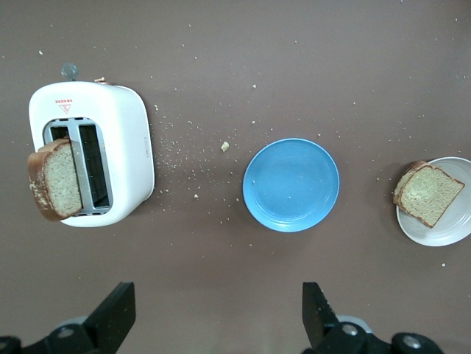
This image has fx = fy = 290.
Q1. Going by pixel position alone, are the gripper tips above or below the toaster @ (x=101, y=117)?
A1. Below

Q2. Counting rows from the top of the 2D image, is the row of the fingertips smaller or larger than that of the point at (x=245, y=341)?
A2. Smaller

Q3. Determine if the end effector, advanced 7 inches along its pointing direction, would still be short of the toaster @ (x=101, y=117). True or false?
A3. True

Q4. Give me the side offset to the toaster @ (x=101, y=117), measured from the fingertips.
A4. Left: 7 inches

